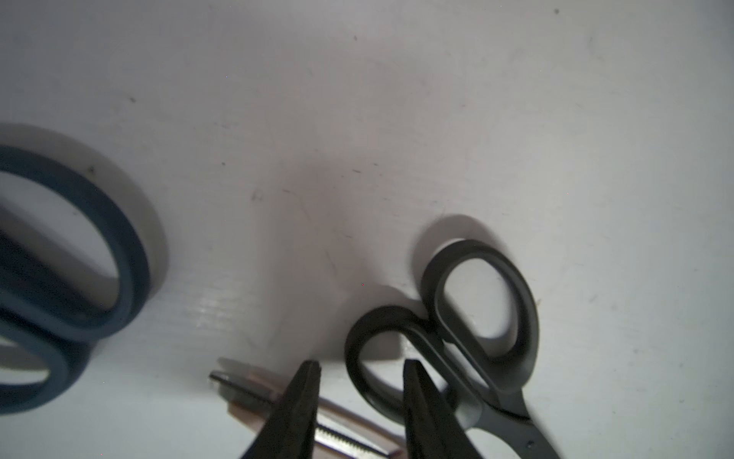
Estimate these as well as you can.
What lateral correction lines the TCP up with the wide-looped black-handled scissors located at column 495, row 412 (inches)? No need to be exact. Return JSON. Count left as positive. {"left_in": -2}
What's the distance from my viewpoint to the wide-looped black-handled scissors located at column 495, row 412 (inches)? No need to be exact. Return JSON. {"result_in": 4}
